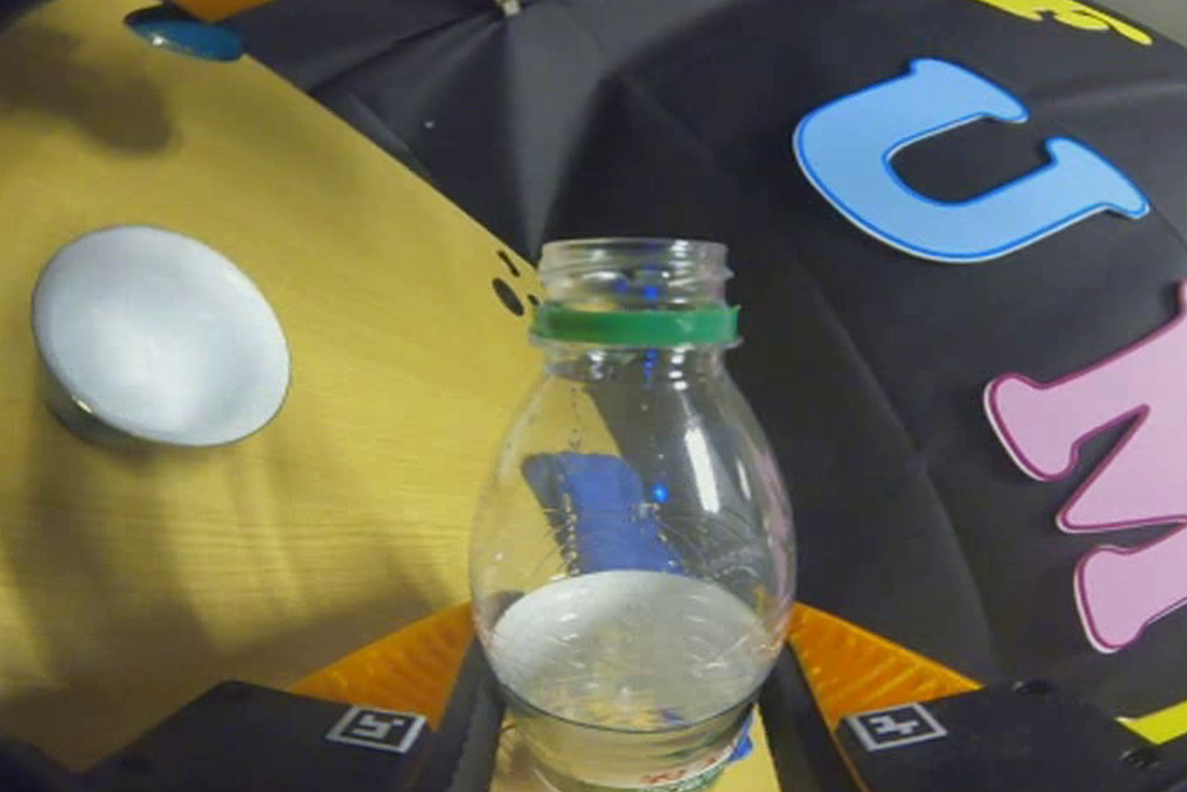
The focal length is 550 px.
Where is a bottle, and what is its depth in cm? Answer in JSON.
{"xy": [630, 526], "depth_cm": 9.1}
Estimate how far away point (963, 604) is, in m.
0.403
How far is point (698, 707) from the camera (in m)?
0.094
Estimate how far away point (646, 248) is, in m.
0.088
